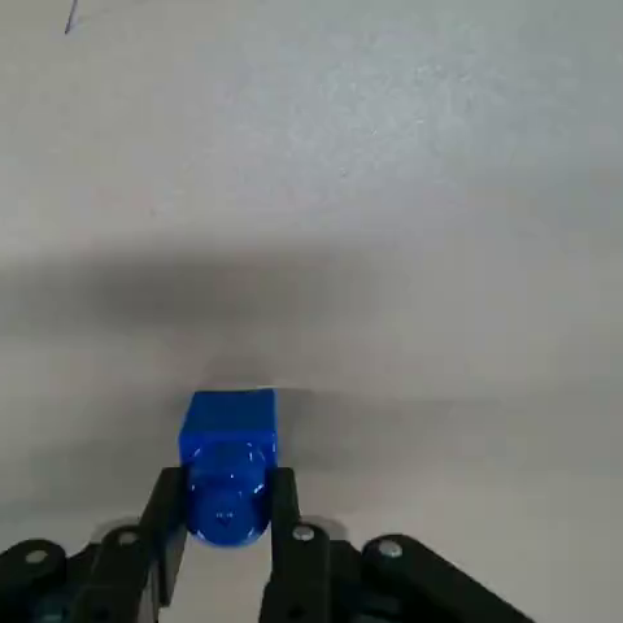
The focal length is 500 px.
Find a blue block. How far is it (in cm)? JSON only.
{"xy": [229, 428], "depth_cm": 15.6}
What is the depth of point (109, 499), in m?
0.197
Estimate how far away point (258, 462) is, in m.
0.148
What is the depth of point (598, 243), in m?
0.170
